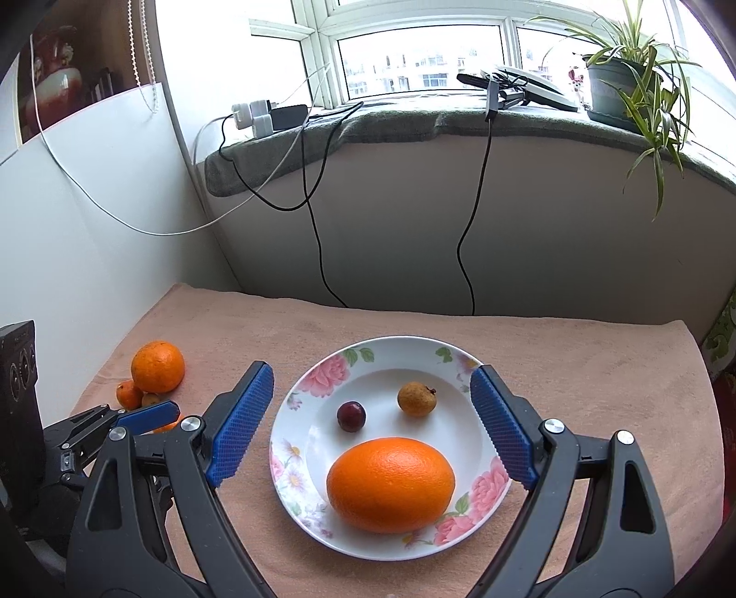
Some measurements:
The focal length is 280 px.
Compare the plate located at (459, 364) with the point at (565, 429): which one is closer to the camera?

the point at (565, 429)

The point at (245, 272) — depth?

574 mm

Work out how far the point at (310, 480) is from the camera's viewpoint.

166 mm

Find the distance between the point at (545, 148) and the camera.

265 mm

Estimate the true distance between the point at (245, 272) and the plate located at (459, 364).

507 mm

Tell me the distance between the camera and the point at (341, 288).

497 mm

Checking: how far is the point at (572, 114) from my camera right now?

328 mm

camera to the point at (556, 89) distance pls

444 mm

